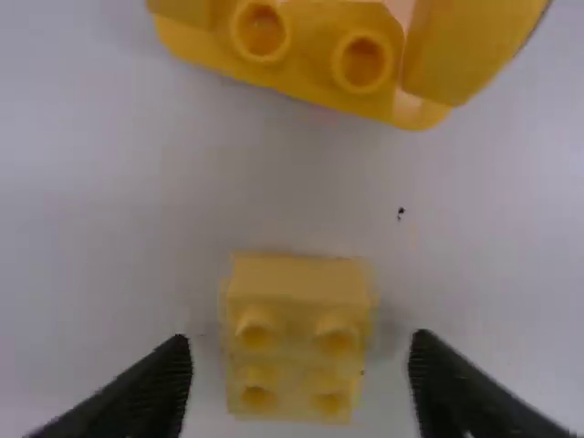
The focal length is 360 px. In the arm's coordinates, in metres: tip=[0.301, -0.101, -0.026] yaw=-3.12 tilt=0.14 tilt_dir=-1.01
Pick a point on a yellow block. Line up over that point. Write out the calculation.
Yellow block: at (297, 342)
Where the gripper would land: (301, 351)
Offset right in the image ≈ 0.000 m
Offset up in the image ≈ 0.013 m
Image right, in the arm's axes = (cos(yaw), sin(yaw)) = (cos(-3.12), sin(-3.12)) = (-1.000, -0.022)
Image up, in the arm's axes = (-sin(yaw), cos(yaw)) = (0.022, -1.000)
Move = offset right × image right + offset up × image up = 0.000 × (-1.000, -0.022) + 0.013 × (0.022, -1.000) = (0.000, -0.013) m
New position = tip + move = (0.301, -0.101) + (0.000, -0.013) = (0.301, -0.114) m
Distance to move = √(0.000² + (-0.013)²) = 0.013 m
Already lined up (within 0.02 m)? 0.013 < 0.02, so yes
